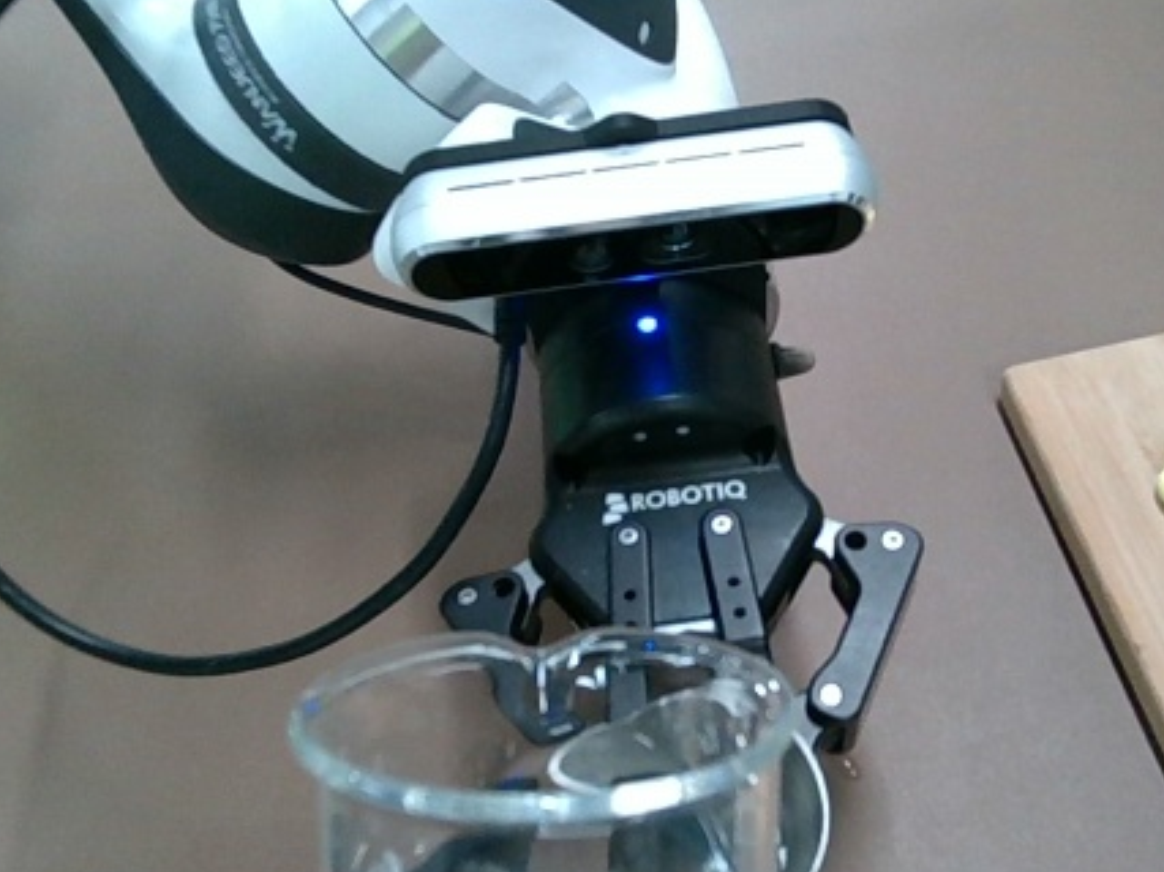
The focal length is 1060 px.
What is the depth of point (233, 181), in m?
0.296
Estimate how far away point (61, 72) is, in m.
0.706
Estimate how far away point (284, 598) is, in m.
0.421
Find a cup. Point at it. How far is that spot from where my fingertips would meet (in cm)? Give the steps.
Where the fingertips would meet: at (591, 838), depth: about 16.4 cm
Cup: at (554, 818), depth: about 9.9 cm
Ahead = object depth - fingertip depth = 9.9 - 16.4 = -6.5 cm
Right of the fingertips: about 0.1 cm
Down from the fingertips: about -2.5 cm
Total distance = sqrt(ahead^2 + right^2 + down^2) = sqrt((-6.5)^2 + 0.1^2 + (-2.5)^2) = 7.0 cm
